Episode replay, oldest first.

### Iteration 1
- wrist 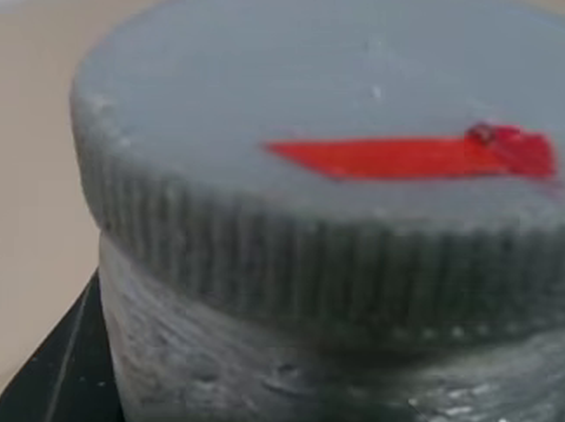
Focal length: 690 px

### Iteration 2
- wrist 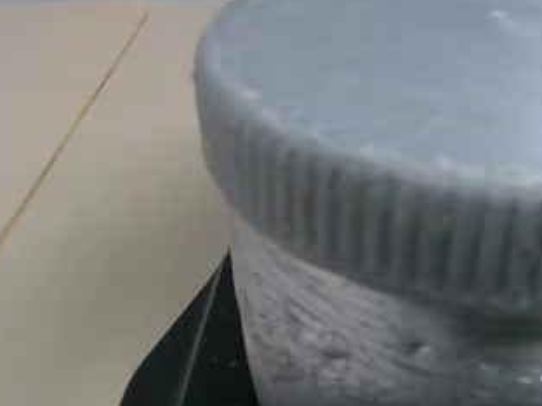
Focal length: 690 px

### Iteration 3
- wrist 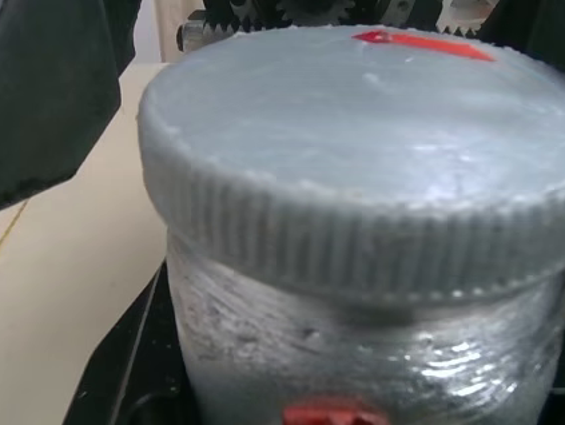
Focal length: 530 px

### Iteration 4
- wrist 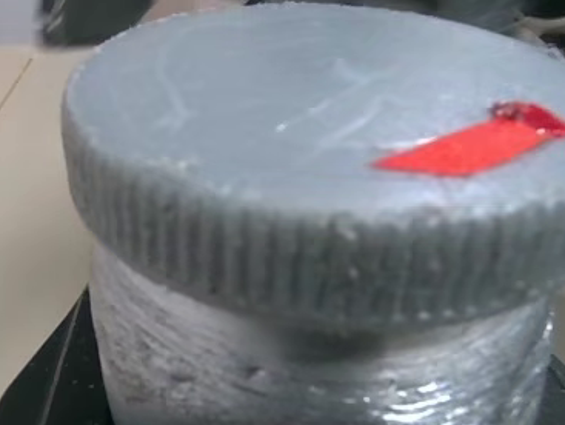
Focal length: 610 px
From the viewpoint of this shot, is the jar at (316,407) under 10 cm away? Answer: yes
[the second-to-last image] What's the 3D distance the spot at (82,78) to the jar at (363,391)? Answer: 5.9 cm
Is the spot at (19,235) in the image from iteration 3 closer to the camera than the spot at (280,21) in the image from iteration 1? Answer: no
